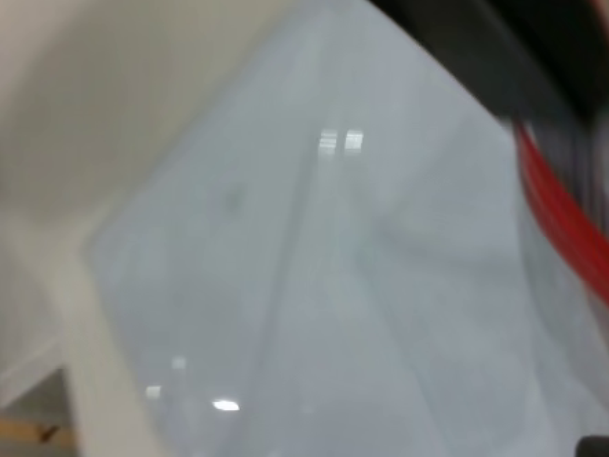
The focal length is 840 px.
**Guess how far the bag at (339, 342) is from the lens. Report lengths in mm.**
Looks like 285 mm.

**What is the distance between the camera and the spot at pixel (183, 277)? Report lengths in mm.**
Estimated at 343 mm.

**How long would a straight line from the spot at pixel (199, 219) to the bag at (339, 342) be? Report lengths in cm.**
The distance is about 9.3 cm.

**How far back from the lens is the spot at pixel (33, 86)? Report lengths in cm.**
The depth is 45.4 cm.

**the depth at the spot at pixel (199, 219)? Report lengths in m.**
Its depth is about 0.346 m.

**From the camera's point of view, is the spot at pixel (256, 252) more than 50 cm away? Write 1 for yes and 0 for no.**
0

